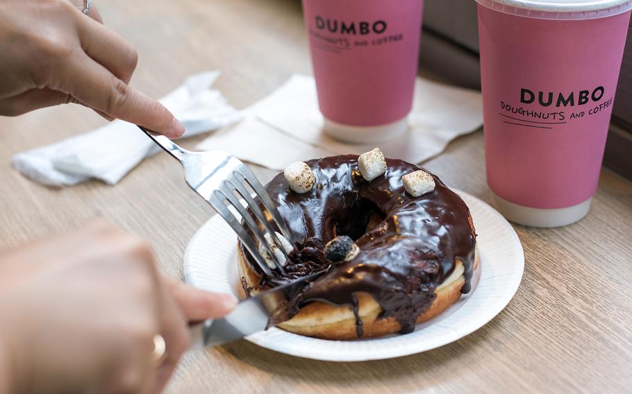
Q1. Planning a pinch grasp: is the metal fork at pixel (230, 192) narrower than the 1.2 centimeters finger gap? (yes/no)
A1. no

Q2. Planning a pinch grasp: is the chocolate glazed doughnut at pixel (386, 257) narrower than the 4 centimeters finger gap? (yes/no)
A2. no

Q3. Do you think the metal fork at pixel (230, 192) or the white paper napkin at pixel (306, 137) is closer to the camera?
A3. the metal fork

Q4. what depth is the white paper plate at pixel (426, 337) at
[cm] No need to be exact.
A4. about 41 centimeters

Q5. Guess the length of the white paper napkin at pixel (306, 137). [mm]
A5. about 171 millimeters

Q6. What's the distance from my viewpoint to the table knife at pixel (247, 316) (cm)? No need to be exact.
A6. about 39 centimeters

